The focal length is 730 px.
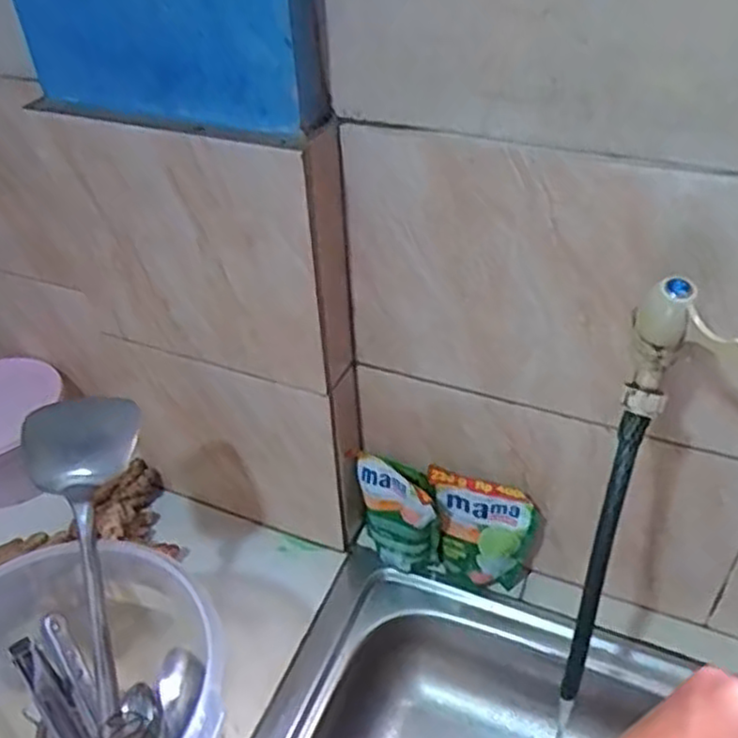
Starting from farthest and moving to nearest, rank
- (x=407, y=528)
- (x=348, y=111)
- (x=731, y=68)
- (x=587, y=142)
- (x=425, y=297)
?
(x=407, y=528) → (x=425, y=297) → (x=348, y=111) → (x=587, y=142) → (x=731, y=68)

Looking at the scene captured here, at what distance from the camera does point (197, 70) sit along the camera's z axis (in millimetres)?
635

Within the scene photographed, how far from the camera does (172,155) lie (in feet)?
2.082

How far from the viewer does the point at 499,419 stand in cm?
71.3

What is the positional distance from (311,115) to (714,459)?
17.75 inches

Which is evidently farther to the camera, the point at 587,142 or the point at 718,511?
the point at 718,511

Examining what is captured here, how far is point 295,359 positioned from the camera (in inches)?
27.56

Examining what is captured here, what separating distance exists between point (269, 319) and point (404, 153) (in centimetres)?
19.7

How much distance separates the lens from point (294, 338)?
0.677 m

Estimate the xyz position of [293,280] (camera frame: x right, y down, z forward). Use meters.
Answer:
(-0.065, -0.076, 0.626)

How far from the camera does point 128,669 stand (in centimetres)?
77.0

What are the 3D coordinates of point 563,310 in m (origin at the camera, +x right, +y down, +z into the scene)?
(0.163, -0.049, 0.607)

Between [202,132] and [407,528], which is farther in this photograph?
[407,528]

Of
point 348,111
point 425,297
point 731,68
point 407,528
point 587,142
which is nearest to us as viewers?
point 731,68

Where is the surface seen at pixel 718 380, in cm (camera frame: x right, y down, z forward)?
(28.6, 1.0, 59.4)

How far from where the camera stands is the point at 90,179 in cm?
69.0

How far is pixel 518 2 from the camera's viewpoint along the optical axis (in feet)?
1.599

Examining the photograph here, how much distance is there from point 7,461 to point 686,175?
0.816 metres

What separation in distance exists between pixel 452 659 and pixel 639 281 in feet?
1.603

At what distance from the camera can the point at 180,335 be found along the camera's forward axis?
75.8cm

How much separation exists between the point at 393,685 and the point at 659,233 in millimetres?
576

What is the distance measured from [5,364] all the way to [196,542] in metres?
0.374

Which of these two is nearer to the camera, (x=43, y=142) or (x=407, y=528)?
(x=43, y=142)
